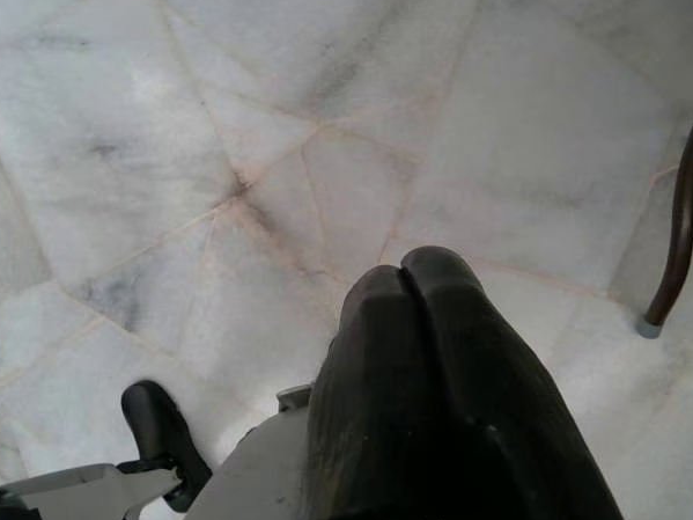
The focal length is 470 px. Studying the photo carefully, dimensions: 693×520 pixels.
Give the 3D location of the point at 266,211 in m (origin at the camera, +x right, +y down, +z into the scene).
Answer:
(-0.110, -0.066, 0.645)

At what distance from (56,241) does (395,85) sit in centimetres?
53.0

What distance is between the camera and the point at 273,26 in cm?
63.7

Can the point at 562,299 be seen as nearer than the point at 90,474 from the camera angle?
No

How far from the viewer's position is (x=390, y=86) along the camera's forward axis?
0.626 metres

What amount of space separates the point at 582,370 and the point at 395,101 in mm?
440

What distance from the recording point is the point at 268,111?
642 millimetres

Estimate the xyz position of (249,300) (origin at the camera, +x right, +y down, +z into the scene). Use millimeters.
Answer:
(-135, 56, 648)

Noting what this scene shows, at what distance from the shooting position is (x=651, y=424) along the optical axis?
0.617 m

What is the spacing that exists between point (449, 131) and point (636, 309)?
1.123 feet

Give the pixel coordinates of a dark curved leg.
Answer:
[682,206]

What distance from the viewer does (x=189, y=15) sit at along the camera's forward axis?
651mm

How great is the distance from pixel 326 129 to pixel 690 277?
0.516 m

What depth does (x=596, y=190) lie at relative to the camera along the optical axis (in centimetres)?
60.8

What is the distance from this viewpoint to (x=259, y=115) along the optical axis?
0.643 meters

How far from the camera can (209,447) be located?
2.169 ft

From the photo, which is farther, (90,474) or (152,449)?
(152,449)
